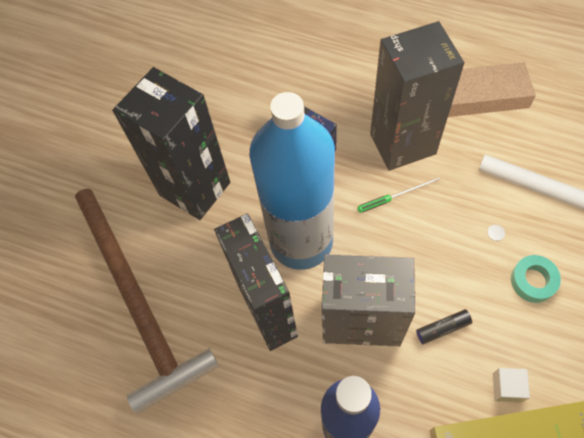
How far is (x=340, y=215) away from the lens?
848mm

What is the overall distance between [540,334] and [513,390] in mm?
99

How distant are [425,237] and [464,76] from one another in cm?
26.1

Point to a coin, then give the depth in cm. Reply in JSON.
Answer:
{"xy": [495, 233], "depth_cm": 82.0}

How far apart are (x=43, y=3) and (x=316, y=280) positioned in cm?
67.3

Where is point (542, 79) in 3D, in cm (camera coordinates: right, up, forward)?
(39.3, 21.9, 92.8)

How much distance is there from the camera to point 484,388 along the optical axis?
0.74m

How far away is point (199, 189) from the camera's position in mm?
803

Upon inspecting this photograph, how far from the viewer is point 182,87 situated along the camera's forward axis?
695 mm

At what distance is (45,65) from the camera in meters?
0.99

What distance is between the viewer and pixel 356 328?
69.9 cm

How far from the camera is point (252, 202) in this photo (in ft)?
2.83

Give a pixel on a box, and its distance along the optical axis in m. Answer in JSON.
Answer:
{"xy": [258, 281], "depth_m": 0.619}

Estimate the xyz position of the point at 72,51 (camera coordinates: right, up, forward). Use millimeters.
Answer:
(-352, 269, 998)

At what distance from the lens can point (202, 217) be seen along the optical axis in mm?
855

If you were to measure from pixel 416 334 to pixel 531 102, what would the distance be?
400 millimetres
